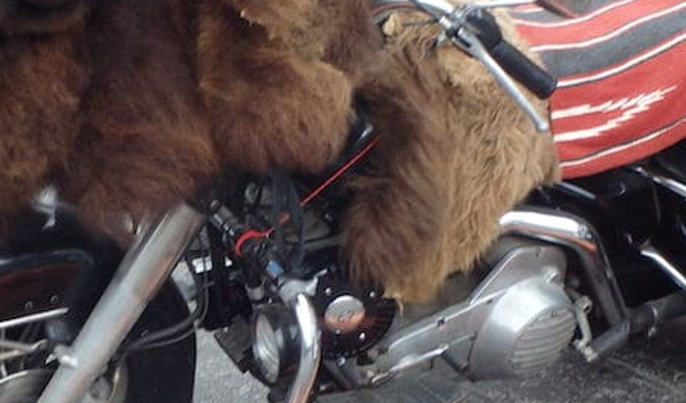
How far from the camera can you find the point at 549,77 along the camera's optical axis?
6.77 feet

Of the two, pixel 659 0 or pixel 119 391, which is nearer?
pixel 119 391

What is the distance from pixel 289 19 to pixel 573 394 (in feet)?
5.92

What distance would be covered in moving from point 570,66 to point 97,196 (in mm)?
1245

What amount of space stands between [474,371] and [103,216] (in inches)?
44.1

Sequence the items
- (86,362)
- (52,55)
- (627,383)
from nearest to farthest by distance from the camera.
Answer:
(52,55) < (86,362) < (627,383)

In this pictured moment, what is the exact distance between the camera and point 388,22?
2.35 meters

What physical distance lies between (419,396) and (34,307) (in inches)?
36.9

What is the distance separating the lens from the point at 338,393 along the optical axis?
100 inches

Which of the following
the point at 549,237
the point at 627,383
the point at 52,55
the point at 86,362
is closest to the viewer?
the point at 52,55

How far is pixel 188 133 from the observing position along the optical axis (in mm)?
1860

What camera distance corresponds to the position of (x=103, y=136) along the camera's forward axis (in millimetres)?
1846

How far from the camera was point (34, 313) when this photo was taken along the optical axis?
2.14 metres

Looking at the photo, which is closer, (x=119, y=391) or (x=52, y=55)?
(x=52, y=55)

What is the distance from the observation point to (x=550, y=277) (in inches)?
107

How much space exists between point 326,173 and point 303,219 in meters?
0.10

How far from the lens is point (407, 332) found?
8.38ft

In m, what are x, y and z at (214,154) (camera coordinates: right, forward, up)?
(-0.22, 1.91, 0.08)

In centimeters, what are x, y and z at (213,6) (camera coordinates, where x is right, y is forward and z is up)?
(-21, 181, 31)

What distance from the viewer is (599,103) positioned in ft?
8.70

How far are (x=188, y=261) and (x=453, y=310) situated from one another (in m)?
0.61

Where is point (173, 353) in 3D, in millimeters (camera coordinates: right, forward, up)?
(-353, 2358, -317)

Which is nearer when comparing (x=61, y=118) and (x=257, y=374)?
(x=61, y=118)
